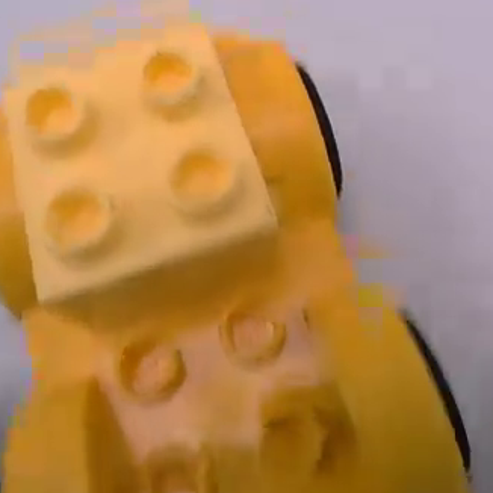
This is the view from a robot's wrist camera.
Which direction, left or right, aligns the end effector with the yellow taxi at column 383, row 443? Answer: Right
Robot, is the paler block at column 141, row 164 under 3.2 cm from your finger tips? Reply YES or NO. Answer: NO
